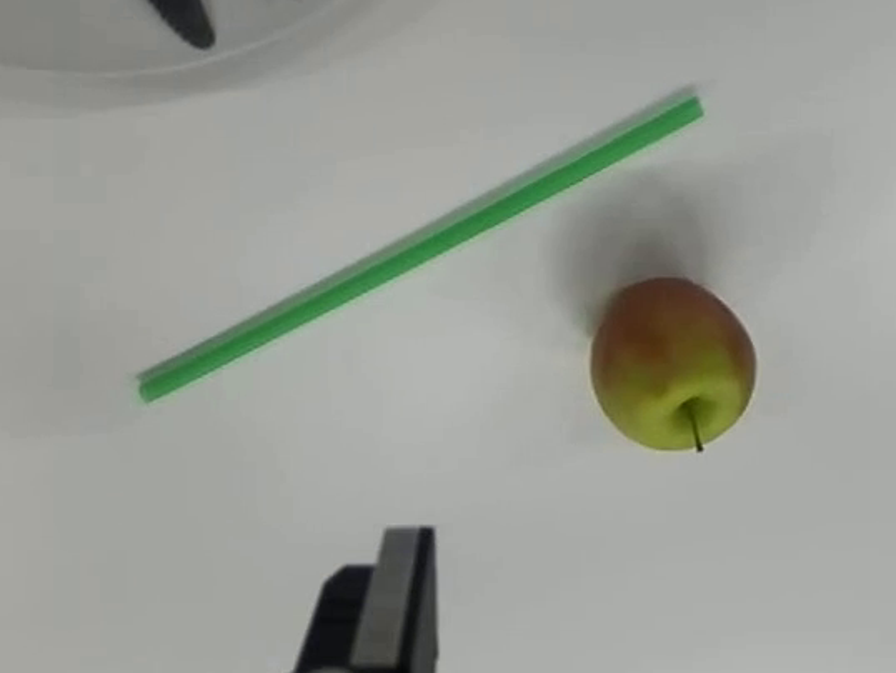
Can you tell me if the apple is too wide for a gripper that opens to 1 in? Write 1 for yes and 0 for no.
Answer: 1
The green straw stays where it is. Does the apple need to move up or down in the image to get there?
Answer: up
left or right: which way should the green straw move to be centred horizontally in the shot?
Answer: left
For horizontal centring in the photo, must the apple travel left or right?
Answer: left
